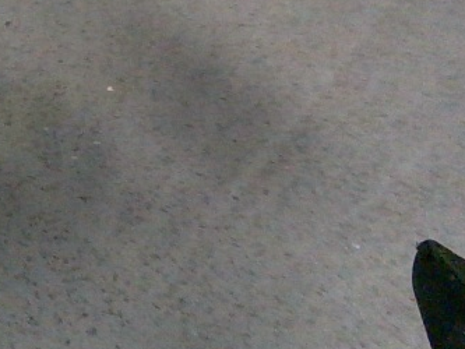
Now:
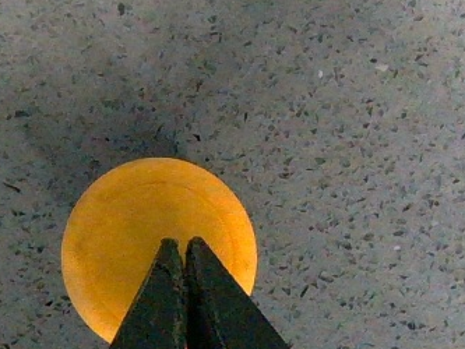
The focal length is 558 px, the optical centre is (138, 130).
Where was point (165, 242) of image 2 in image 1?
on the gripper
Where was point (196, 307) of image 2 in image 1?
on the gripper
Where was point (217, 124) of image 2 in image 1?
out of view
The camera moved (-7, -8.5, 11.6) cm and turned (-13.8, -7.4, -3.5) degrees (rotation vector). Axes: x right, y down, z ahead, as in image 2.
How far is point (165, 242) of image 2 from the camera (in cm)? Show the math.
Same point in image 1: it moves with the camera, so can't triangulate
Depth ≈ 9.6 cm
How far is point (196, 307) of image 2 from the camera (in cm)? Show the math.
Same point in image 1: it moves with the camera, so can't triangulate
Depth ≈ 8.3 cm
